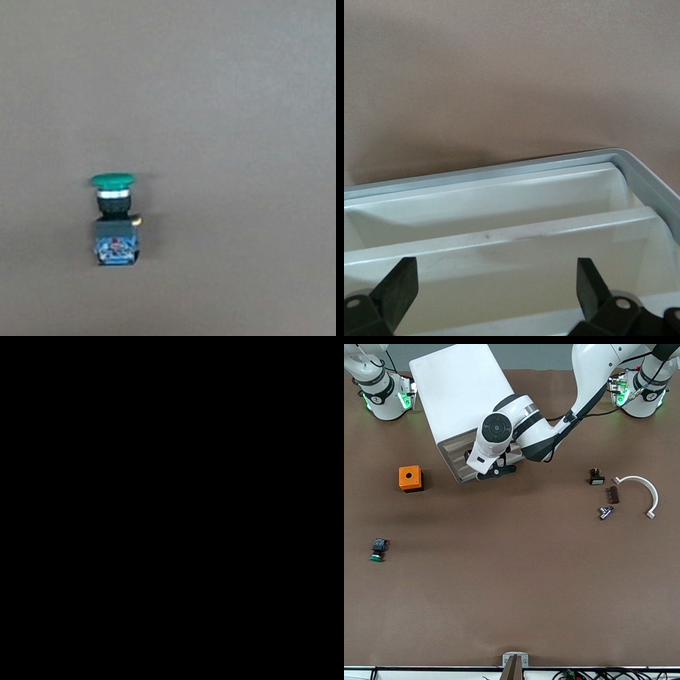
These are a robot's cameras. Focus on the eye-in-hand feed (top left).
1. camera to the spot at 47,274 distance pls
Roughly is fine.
60 centimeters
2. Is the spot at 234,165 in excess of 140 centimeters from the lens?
No
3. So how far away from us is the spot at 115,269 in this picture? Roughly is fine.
60 centimeters
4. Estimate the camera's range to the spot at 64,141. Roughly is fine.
59 centimeters
